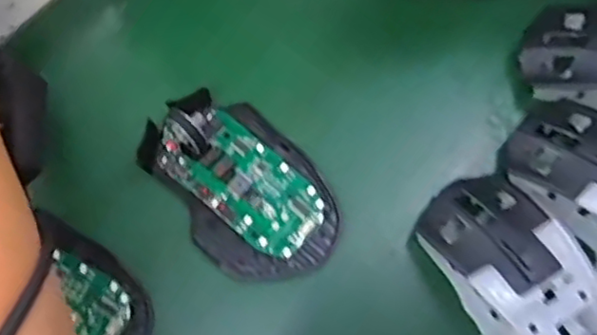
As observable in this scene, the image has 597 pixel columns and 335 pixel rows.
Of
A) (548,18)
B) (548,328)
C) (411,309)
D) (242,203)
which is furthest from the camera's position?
(411,309)

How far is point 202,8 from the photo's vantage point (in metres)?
0.441

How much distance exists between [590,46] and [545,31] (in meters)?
0.030

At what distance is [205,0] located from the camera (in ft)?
1.440

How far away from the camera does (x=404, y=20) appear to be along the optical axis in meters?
0.433

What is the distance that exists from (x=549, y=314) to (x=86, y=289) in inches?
8.68

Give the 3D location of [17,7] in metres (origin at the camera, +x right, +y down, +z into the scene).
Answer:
(-0.171, -0.098, 0.375)

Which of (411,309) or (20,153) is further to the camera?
(411,309)

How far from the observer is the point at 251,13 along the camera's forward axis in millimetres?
445

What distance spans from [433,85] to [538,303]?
190mm

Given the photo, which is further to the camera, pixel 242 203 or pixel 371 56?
pixel 371 56

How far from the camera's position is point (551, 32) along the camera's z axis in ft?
1.188

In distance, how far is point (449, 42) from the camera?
0.430 metres

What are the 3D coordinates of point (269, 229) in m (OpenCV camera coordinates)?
(-0.015, 0.032, 0.326)

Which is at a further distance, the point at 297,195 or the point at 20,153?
the point at 297,195

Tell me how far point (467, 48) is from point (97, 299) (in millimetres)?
280

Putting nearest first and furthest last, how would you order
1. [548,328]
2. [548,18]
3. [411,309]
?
[548,328] → [548,18] → [411,309]

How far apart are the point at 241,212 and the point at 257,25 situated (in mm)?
172

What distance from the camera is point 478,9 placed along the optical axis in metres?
0.414

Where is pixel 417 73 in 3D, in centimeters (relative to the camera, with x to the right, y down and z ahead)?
(8.1, -6.4, 44.5)

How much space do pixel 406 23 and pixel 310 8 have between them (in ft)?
0.214

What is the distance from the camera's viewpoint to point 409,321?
0.408 meters

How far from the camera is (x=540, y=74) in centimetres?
35.5
